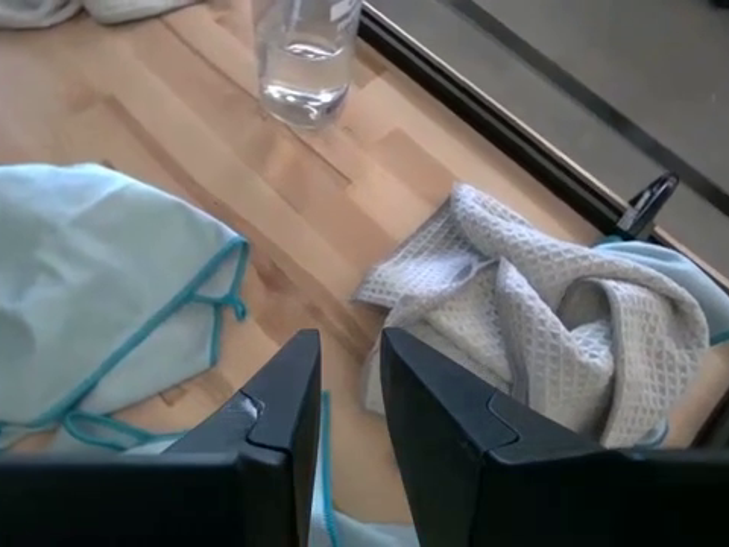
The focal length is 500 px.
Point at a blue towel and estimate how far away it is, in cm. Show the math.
Pixel: (31, 289)
Opposite edges: (40, 164), (40, 430)
Apparent size = 430 − 164 = 266 px
Physical size ≈ 18.2 cm
Distance from the camera = focal length × physical size ÷ apparent size = 500 × 18.2 ÷ 266 = 34.2 cm
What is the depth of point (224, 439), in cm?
6.0
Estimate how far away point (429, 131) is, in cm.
45.9
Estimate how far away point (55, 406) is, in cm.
32.2
